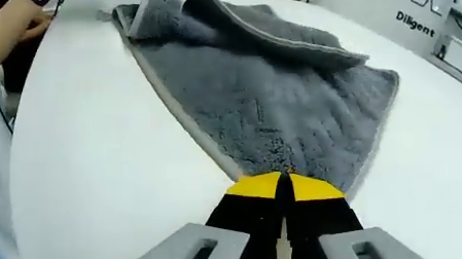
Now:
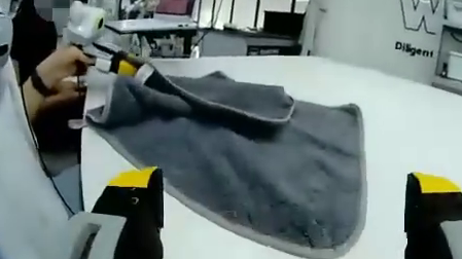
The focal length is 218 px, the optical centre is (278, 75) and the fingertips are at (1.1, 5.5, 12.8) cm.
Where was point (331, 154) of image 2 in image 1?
[350, 107]
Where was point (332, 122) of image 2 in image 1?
[365, 80]
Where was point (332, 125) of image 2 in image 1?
[364, 83]
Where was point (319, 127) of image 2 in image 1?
[350, 80]
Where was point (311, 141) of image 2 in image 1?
[334, 86]
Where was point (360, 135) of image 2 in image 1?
[389, 101]
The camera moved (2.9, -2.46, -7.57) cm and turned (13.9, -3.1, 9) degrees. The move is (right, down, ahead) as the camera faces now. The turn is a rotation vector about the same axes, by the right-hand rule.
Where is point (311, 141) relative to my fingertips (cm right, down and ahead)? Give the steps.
Match in image 1: (334, 86)
Lens distortion: small
Without the rotation = (334, 86) rotated by (-13.9, 3.1, -9) degrees = (355, 131)
Disparity in x = 355 - 311 = 44 px
Pixels from centre = 355 - 278 = 77 px
Depth = (focal length × move right - pixels from centre × move ahead) / disparity = (218 × 2.9 - 77 × (-7.57)) / 44 = (632.2 - (-582.89)) / 44 = 1215.09 / 44 = 27.6 cm
Right of the camera ≈ 4.3 cm
Down from the camera ≈ 8.8 cm
From the fingertips = (right, down, depth) - fingertips = (4.3, 8.8, 27.6) - (1.1, 5.5, 12.8) = (3.2, 3.3, 14.8) cm
Between the fingers? no
